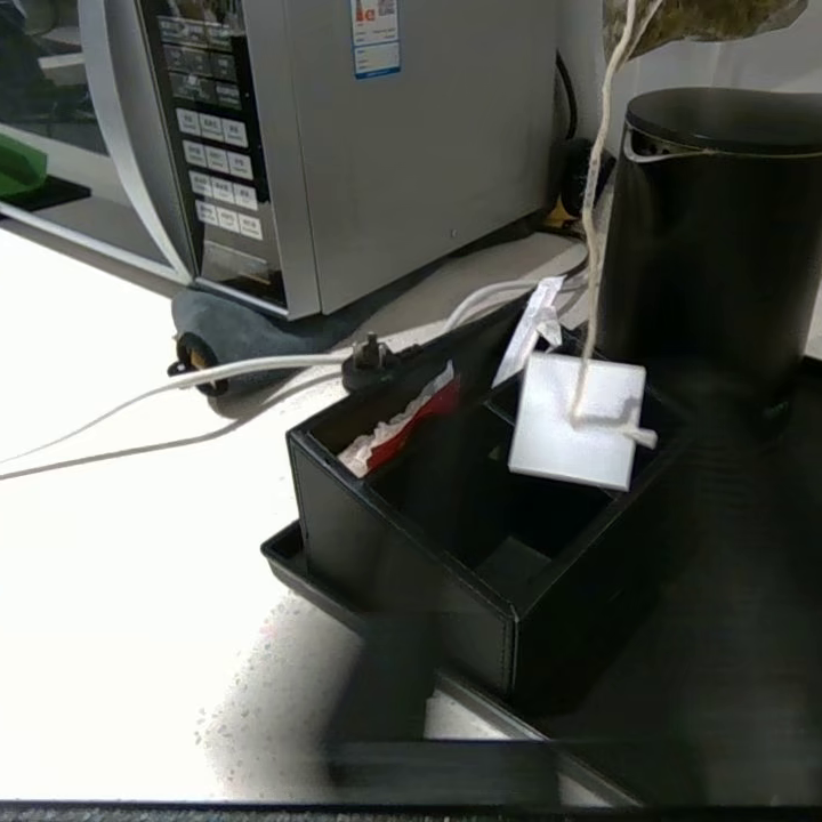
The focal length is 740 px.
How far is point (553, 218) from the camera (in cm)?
71.7
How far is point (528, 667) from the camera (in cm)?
28.5
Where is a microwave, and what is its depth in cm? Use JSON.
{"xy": [299, 140], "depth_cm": 47.1}
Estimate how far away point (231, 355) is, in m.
0.484
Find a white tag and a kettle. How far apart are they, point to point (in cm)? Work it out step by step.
White tag: at (538, 327), depth: about 39.0 cm
Kettle: at (735, 172), depth: about 35.2 cm
Difference in the image plane: about 11.6 cm
Depth difference = 39.0 - 35.2 = 3.8 cm
Straight-line distance = sqrt(difference in the image plane^2 + depth difference^2) = sqrt(11.6^2 + 3.8^2) = 12.2 cm
